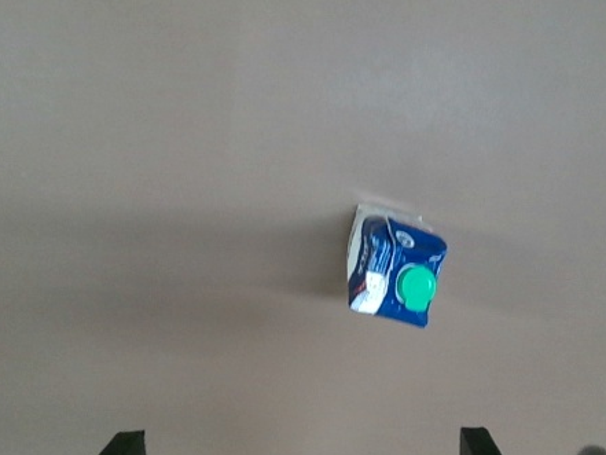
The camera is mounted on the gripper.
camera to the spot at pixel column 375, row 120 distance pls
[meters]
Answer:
The depth is 0.598 meters.
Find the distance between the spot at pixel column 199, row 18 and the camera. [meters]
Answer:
Close to 0.590 meters.
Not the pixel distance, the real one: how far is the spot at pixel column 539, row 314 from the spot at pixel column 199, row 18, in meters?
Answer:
It comes to 0.519 meters.
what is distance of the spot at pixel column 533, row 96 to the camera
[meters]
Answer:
It's about 0.586 meters away.
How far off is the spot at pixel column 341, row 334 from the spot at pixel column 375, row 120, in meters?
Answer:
Around 0.256 meters, point to point.
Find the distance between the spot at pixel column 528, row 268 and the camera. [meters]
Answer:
It's roughly 0.616 meters from the lens.
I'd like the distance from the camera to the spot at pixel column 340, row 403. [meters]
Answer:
0.653 meters.
